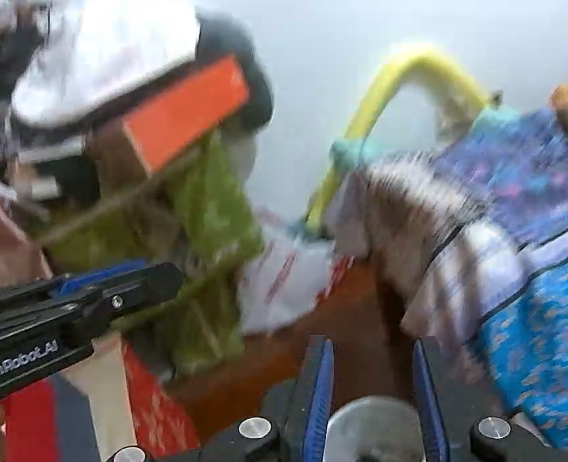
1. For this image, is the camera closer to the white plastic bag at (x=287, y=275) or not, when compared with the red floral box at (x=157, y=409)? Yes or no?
no
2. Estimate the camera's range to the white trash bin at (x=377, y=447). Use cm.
72.4 centimeters
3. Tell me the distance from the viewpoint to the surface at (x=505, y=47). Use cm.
130.5 centimeters
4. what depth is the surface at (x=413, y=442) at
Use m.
0.657 meters
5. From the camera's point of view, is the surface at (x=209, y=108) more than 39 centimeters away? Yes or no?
yes
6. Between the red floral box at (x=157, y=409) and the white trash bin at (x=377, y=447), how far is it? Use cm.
44.4 centimeters
